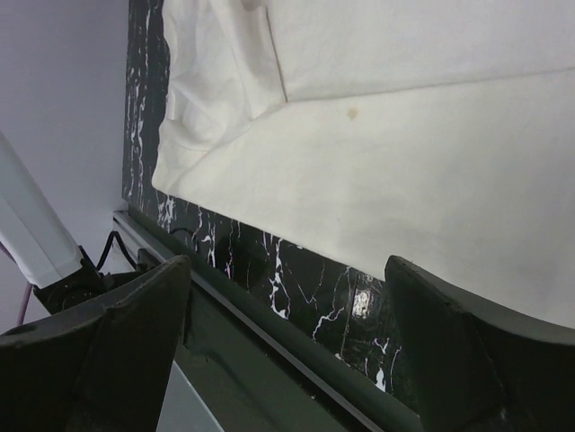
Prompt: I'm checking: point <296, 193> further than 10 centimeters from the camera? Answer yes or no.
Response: yes

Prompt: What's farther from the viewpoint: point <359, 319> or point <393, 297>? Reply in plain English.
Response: Between point <359, 319> and point <393, 297>, the greater distance from the camera belongs to point <359, 319>.

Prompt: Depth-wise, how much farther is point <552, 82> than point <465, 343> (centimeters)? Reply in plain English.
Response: Measured from the camera, point <552, 82> sits behind point <465, 343> by 5.9 centimeters.

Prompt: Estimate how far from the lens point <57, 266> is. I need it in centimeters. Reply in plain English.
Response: Looking through the camera, point <57, 266> is about 39.0 centimeters away.

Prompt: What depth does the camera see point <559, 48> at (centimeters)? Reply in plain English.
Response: The range from the camera to point <559, 48> is 14.1 centimeters.

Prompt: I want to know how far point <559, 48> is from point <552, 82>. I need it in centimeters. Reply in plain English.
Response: From point <559, 48> to point <552, 82> it is 1.3 centimeters.

